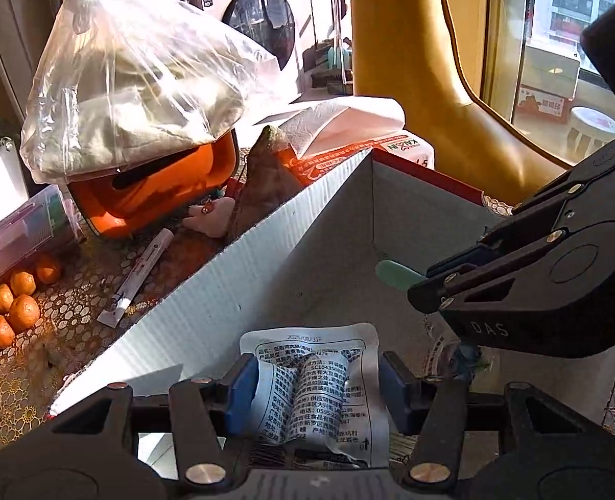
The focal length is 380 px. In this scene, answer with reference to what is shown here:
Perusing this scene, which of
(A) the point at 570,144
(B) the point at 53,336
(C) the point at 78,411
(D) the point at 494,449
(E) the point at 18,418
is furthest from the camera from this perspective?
(A) the point at 570,144

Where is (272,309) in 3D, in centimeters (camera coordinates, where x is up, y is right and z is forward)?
(-4.2, -2.5, 26.7)

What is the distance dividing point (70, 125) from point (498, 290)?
1.105ft

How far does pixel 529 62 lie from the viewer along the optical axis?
155.7cm

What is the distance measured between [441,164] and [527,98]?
1.643 metres

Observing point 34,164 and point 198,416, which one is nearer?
point 198,416

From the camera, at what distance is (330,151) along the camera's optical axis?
0.340 metres

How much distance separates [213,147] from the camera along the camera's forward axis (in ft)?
1.338

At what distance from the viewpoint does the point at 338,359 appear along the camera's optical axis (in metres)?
0.168

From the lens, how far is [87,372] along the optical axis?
16.3 cm

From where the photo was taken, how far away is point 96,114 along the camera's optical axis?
0.926 feet

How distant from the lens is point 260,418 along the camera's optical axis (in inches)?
5.24

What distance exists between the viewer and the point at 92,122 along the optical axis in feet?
0.926

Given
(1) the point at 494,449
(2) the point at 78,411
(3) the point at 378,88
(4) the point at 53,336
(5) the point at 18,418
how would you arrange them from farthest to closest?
(3) the point at 378,88 → (4) the point at 53,336 → (5) the point at 18,418 → (1) the point at 494,449 → (2) the point at 78,411

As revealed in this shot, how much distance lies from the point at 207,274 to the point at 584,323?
18.2 centimetres

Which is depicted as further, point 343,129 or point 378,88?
point 378,88

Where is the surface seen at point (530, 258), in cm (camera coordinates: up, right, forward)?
(-0.2, 7.8, 11.8)

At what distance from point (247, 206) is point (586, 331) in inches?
13.28

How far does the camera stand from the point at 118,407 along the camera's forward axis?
0.258 feet

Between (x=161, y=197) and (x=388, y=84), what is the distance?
1.151 ft

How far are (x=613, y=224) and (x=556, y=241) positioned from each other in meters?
0.026

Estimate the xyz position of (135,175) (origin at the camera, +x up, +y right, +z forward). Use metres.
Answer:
(0.077, -0.175, 0.358)
